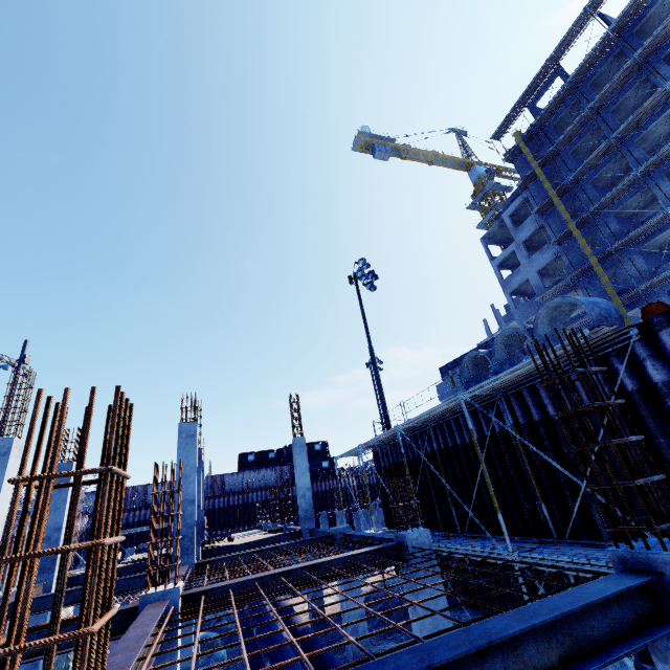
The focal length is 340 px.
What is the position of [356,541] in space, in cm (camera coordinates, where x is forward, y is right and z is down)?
(978, 63, 604)

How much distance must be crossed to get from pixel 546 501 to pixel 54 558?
671 inches

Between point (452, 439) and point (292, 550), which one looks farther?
point (452, 439)

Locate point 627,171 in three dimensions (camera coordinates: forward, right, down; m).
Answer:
(30.83, 26.93, -15.08)

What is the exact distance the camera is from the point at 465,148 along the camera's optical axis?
201ft

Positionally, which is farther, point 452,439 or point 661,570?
point 452,439

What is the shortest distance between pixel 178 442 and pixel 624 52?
142 feet

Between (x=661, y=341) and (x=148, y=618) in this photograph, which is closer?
(x=148, y=618)

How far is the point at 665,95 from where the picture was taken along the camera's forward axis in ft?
81.4

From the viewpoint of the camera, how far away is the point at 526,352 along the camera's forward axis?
16.2m

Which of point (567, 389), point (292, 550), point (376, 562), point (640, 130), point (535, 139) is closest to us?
point (376, 562)

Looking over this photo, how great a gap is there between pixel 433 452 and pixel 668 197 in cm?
2841

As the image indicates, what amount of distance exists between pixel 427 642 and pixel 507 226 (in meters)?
46.8

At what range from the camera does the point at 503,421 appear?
34.1ft

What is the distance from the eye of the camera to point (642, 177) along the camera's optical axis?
26312 mm

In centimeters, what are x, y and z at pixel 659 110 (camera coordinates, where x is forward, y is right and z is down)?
(2573, 2489, -1725)

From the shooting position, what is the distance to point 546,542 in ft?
27.8

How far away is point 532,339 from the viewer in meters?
9.55

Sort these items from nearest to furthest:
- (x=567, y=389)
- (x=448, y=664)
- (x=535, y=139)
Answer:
1. (x=448, y=664)
2. (x=567, y=389)
3. (x=535, y=139)

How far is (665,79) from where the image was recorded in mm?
25172

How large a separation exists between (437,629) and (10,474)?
471 inches

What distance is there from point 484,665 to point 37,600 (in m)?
11.8

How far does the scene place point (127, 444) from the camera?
258 centimetres
